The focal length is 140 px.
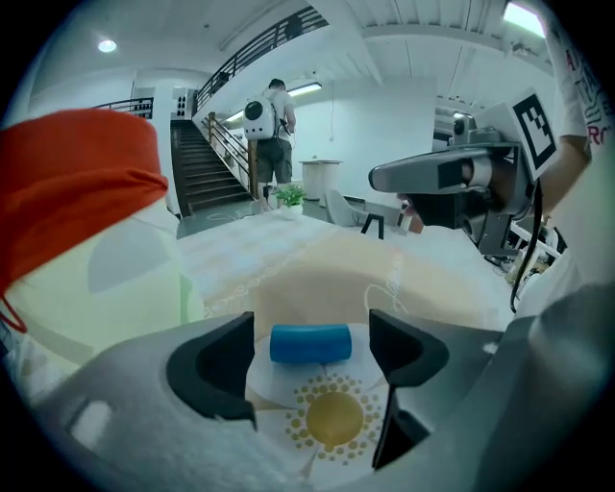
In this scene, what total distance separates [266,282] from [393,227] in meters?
2.727

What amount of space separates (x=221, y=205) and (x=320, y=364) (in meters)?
2.829

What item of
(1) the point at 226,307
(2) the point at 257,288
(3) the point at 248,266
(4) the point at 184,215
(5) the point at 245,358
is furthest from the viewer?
(4) the point at 184,215

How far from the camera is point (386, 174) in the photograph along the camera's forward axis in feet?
0.369

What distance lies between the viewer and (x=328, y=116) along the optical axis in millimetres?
2487

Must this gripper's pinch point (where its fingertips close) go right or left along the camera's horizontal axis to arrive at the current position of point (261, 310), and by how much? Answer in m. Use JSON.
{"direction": "left", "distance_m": 0.062}

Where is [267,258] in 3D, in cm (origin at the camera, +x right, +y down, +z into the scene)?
(-7.1, 2.8, 23.6)

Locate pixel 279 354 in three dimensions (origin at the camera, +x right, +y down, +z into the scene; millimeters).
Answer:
(-23, 84, 91)

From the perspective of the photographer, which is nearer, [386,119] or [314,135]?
[386,119]

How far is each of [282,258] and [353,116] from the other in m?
3.313

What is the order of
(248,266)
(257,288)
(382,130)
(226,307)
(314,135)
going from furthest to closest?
(314,135), (382,130), (248,266), (257,288), (226,307)

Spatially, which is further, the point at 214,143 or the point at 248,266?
the point at 214,143

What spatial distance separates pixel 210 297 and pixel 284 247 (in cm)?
15.3

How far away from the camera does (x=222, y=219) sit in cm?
176.3

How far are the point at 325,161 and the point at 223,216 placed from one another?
171.7 cm

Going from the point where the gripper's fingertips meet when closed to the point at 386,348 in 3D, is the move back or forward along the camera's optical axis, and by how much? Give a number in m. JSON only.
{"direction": "back", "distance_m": 0.051}

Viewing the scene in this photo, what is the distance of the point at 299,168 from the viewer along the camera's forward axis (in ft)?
11.063

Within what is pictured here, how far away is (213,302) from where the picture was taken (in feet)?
0.491

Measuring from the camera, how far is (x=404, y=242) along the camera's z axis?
6.229ft

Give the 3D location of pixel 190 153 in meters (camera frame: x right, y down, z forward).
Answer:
(-2.827, -2.114, 2.530)

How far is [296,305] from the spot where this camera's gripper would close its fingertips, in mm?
58

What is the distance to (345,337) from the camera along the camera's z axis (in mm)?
99

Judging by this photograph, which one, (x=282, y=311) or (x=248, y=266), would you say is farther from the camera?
(x=248, y=266)

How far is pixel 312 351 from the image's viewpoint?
9.3cm

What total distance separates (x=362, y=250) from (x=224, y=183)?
326.2cm

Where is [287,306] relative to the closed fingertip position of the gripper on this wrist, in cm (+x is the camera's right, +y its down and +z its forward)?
(-3.3, 2.0, 4.8)

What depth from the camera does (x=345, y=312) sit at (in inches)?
5.97
